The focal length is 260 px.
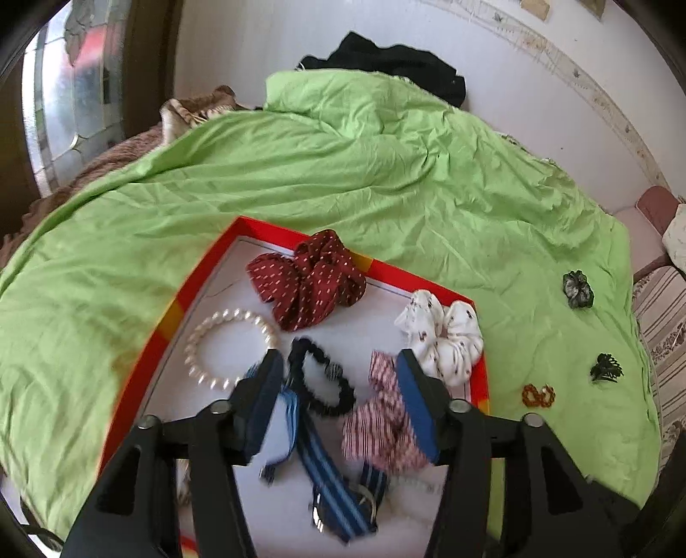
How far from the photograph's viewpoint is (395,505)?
14.0 cm

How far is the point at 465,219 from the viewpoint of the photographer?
440 mm

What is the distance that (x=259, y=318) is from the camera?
7.68 inches

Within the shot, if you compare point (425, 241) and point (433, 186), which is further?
point (433, 186)

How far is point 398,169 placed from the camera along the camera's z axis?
1.390 ft

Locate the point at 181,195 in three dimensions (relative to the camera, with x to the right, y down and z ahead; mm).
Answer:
(-190, -108, 259)

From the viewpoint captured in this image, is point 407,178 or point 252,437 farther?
point 407,178

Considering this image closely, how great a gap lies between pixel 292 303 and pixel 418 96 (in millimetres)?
516

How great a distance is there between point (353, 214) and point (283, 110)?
32.8cm

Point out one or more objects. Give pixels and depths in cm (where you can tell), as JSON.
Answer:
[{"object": "white scrunchie", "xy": [442, 335], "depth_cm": 22.4}, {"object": "orange bead bracelet", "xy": [538, 395]}, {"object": "pearl bracelet", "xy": [227, 348]}, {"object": "maroon scrunchie", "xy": [309, 279], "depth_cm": 20.8}, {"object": "black beaded bracelet", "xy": [322, 382]}, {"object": "red-rimmed white tray", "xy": [197, 279], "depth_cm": 18.9}]

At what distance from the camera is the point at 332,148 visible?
385 mm

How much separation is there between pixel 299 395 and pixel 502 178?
0.541 meters

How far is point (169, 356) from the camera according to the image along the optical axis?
155 millimetres

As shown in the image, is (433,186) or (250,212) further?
(433,186)

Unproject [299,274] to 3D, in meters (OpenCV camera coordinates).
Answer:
(-0.033, -0.010, 0.210)

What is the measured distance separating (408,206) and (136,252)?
1.259ft

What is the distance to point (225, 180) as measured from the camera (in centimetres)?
30.6

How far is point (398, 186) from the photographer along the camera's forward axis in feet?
1.392
